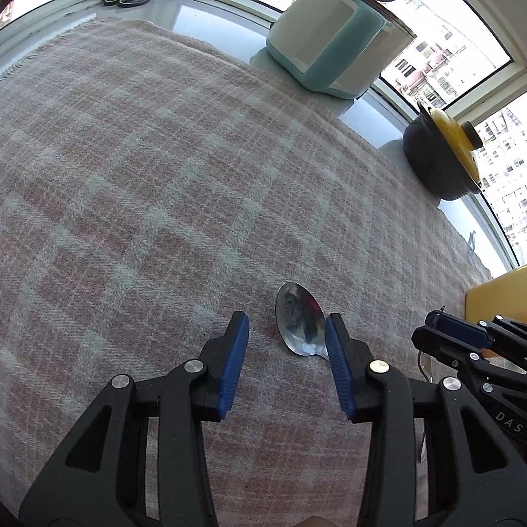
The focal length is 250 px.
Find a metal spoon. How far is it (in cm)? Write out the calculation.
Position in the image: (299, 313)
Edge pixels: (297, 284), (304, 355)
Apparent span = √((304 - 297)² + (355 - 284)²) = 71 px
True span ≈ 4.5 cm
Depth = focal length · true span / apparent span = 250 · 4.5 / 71 = 15.8 cm
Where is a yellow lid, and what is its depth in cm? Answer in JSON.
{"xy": [463, 140], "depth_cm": 27.2}
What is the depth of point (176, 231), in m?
0.131
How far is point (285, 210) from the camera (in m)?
0.175
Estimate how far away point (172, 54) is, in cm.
17.4
